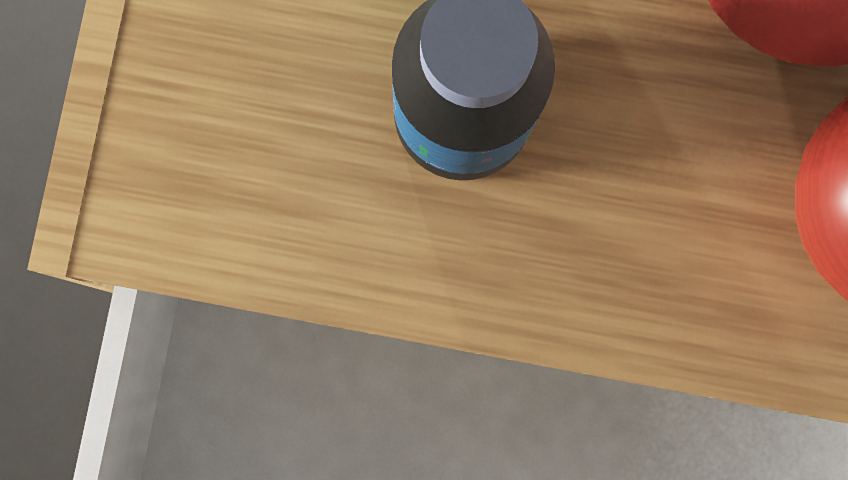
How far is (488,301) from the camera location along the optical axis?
1.372ft

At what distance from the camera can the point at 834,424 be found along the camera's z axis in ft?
1.734

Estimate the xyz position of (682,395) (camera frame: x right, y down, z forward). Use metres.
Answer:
(0.105, 0.063, 0.529)

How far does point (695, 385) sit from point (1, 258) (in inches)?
28.48

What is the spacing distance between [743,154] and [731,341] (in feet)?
0.200

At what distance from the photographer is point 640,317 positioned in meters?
0.419

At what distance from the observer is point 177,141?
42.2 cm

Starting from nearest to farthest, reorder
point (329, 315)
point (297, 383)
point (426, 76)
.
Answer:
1. point (426, 76)
2. point (329, 315)
3. point (297, 383)

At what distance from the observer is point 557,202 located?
0.422 meters

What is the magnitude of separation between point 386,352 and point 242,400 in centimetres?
6.1

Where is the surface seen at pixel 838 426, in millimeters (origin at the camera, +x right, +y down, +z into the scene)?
(168, 75, 529)

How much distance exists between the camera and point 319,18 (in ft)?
1.400

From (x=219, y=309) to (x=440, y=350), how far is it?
91 mm

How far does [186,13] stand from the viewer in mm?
426

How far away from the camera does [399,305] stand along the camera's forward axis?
1.371 ft

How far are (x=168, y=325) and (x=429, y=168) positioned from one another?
0.157 meters

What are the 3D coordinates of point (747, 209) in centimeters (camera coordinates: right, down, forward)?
(10.5, -1.0, 42.3)

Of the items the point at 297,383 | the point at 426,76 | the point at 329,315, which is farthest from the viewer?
the point at 297,383

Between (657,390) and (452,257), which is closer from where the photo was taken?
(452,257)

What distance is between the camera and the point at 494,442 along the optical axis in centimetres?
52.6

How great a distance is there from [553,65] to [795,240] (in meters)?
0.115

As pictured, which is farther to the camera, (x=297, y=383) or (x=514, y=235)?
(x=297, y=383)
